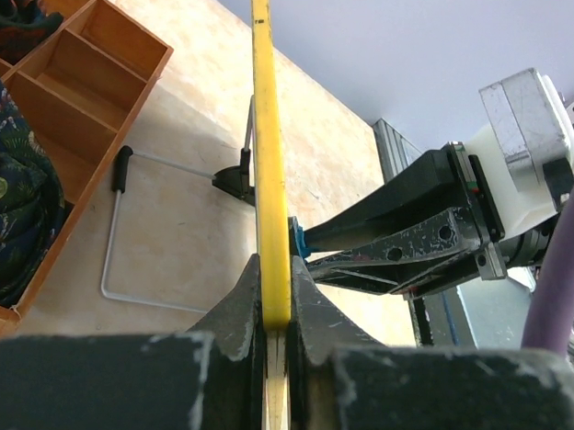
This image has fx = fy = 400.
Operator: Depth reading at point (390, 215) (centimetres)? Roughly is fine. Leave out the unit.
Robot: 23
Operator: Which one is less deep in the scene, point (521, 31) or point (69, 89)?
Robot: point (69, 89)
Operator: How far is point (69, 89) located from point (134, 233) (centimetres)? Roughly is fine. Leave out the unit.
Robot: 15
Operator: How far does the camera sit from point (539, 185) (centimetres)? Roughly is fine. Leave out the unit.
Robot: 17
Operator: How far off is point (266, 28) from whoever took this picture (centimetres)? Roughly is fine. Leave out the unit.
Robot: 13
Operator: Estimate how far from the lens point (350, 189) is. Answer in centimetres. Roughly is fine. Leave out the unit.
Robot: 65
Operator: distance from camera to point (134, 233) (centimetres)? Roughly is fine. Leave out the unit.
Robot: 33
